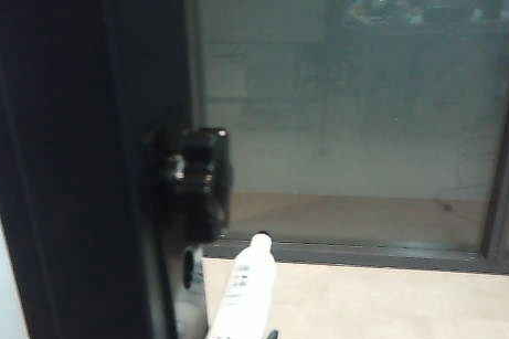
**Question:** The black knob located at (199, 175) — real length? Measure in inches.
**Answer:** The true length of the black knob located at (199, 175), not its pixel size, is 0.9 inches.

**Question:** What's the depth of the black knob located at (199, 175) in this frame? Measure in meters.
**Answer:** Measured from the camera, the black knob located at (199, 175) is 0.088 meters away.

